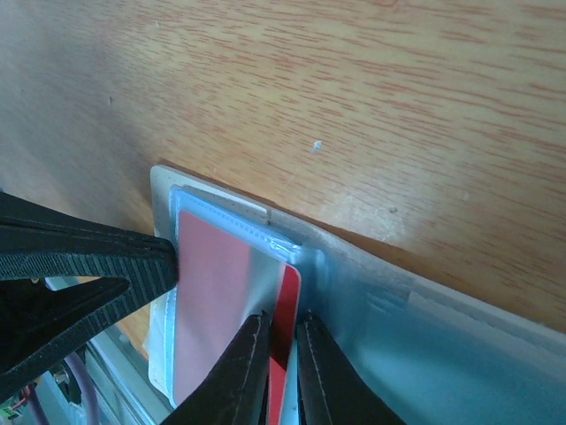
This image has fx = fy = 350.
**Give the depth of the spot at (315,205) relative to the camera. (Unit: cm) Digits only.**
8.9

**What's the camera's distance to the red card at (222,302)? (Unit: cm) Digits only.**
11.4

**how far is the red card at (222,302) from the spot at (514,284) in real life
(Unit: cm) Digits only.**
8.1

**From the camera's viewpoint, is the spot at (181,251) closer in than the spot at (247,294)? Return a boolean.**
false

**Compute the depth of the spot at (514,284) in camera coordinates. (Unit: cm) Digits only.**
6.4

**What is the distance between the camera and the spot at (485,375)? (Unit: cm) Digits only.**
6.8

